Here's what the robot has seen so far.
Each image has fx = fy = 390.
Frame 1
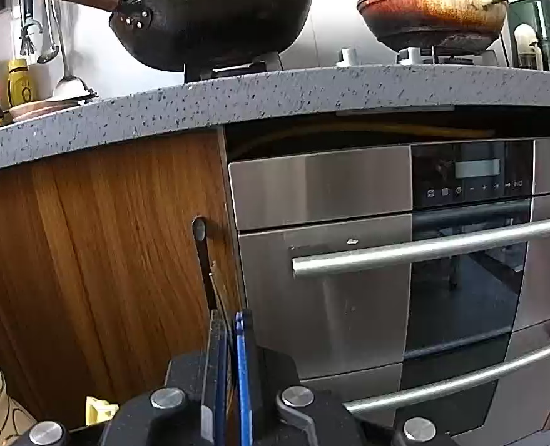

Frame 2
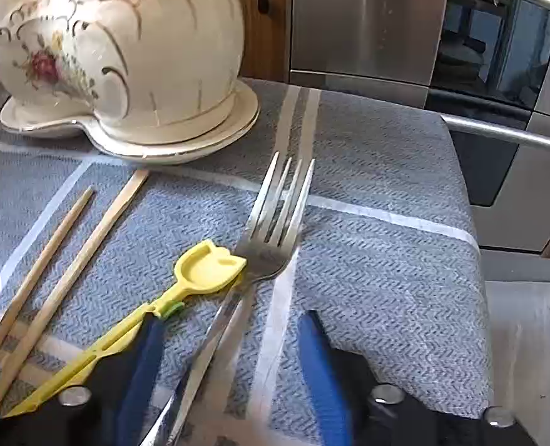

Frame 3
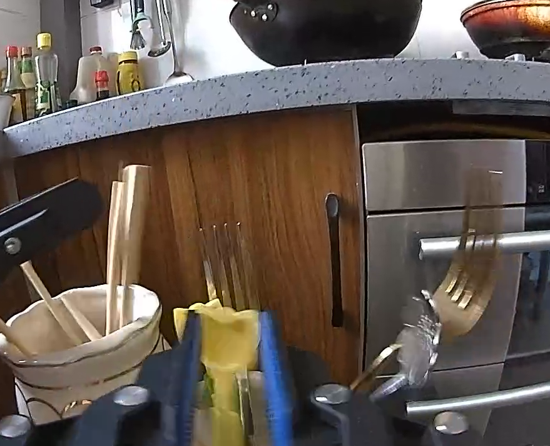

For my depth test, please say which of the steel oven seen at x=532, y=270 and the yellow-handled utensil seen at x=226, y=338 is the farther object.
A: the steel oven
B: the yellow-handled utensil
A

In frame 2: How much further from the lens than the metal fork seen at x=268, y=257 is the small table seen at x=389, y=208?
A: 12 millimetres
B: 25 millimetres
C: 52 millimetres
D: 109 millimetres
B

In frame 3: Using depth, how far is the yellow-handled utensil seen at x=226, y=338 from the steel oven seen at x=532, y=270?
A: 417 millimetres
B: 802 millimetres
A

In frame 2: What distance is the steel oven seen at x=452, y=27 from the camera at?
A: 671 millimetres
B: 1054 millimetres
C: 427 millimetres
C

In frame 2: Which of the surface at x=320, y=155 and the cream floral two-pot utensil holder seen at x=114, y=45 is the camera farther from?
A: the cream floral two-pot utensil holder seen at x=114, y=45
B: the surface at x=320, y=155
B

